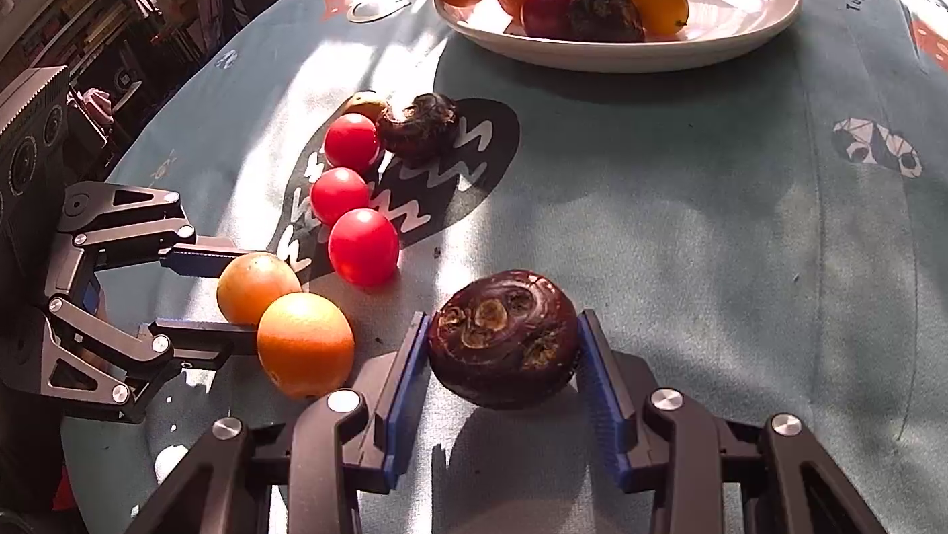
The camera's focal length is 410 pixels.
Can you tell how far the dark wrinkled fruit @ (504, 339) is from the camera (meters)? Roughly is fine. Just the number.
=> 0.10
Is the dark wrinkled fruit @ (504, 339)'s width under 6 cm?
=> yes
